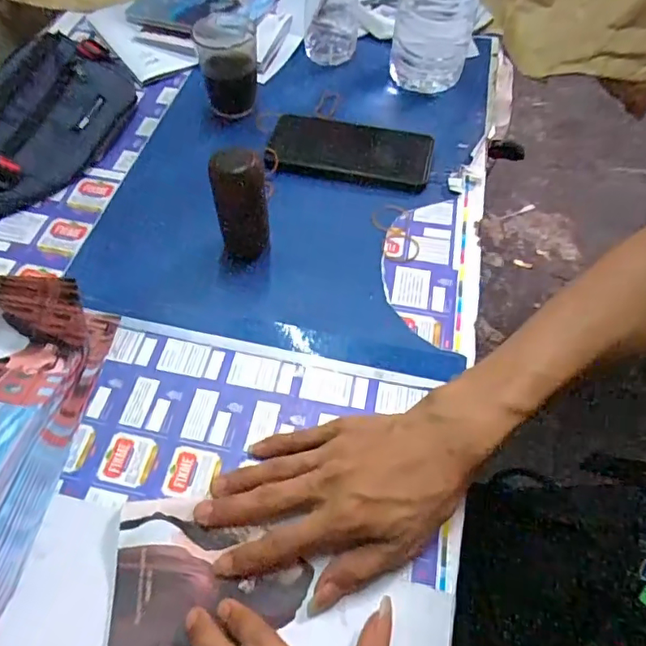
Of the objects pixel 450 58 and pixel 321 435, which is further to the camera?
pixel 450 58

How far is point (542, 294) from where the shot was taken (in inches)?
55.89

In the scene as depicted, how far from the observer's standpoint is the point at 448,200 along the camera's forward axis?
51.8cm

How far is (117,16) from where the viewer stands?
0.672 meters

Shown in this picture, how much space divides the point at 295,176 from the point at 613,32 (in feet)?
1.383

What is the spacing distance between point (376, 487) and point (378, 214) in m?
0.278

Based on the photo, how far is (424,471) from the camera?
334mm

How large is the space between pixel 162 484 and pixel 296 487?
9.8 cm

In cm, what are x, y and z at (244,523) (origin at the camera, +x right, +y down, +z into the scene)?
(-5.2, 13.2, 36.0)

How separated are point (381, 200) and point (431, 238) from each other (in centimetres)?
6.4

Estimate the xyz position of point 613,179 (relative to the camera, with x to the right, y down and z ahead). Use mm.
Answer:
(925, -459, 1712)

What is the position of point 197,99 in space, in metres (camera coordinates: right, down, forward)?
(-0.135, -0.240, 0.555)

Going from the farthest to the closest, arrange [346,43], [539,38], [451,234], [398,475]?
[539,38]
[346,43]
[451,234]
[398,475]

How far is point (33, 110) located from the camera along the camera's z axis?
525 mm

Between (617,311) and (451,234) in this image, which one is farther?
(451,234)

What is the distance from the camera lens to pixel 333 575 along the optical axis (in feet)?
1.094

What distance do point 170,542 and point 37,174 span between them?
0.378 metres

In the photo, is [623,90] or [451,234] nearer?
[451,234]

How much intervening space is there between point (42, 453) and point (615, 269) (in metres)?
0.417

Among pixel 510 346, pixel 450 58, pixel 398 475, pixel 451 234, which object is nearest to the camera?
pixel 398 475

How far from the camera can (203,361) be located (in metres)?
0.429

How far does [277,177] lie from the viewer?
1.743ft

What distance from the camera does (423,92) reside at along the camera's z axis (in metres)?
0.608
